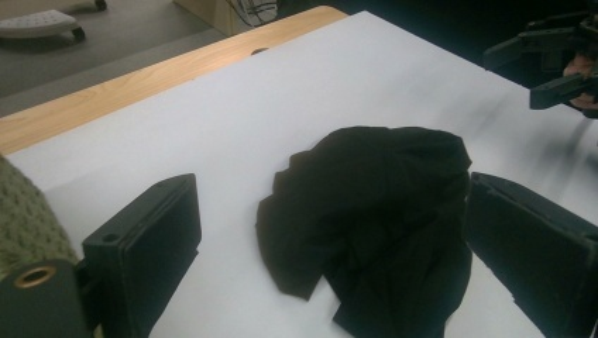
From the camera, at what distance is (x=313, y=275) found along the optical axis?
26.4 centimetres

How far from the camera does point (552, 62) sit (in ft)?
1.138

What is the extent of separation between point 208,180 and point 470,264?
0.867 ft

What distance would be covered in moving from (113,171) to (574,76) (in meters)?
0.450

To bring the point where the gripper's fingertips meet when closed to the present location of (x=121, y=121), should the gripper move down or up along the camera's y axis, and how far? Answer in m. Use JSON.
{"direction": "up", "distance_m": 0.064}

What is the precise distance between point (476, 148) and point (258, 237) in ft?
0.972

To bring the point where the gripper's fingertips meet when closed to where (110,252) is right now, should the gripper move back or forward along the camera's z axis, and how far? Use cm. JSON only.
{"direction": "back", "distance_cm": 5.5}

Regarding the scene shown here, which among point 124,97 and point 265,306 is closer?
point 265,306

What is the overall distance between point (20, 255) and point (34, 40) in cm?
193.0

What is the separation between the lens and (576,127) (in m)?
0.433

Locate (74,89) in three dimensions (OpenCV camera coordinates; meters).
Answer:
(-0.974, -0.346, 1.312)

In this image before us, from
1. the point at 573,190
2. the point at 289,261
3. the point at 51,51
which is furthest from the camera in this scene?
the point at 51,51

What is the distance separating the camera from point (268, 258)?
0.887 feet

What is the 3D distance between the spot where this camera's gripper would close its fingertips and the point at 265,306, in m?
0.170

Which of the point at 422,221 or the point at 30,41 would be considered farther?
the point at 30,41

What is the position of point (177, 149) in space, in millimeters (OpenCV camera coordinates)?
(-137, -22, 343)

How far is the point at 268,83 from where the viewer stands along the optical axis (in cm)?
43.6

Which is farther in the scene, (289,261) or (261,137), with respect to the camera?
(261,137)

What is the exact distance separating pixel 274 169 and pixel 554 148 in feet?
1.218

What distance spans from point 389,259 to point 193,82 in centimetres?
34.0

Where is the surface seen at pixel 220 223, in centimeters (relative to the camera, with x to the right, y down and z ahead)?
(-7.4, 5.1, 28.9)

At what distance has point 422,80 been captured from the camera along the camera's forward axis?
476 mm

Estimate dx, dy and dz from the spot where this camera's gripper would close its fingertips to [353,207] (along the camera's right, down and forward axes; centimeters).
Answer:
(3.8, 2.7, 15.8)

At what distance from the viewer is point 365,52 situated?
518 millimetres

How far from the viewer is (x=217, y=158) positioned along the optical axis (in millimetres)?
340

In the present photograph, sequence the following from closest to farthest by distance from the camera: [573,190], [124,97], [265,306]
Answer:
[265,306], [573,190], [124,97]

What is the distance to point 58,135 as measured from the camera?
342 millimetres
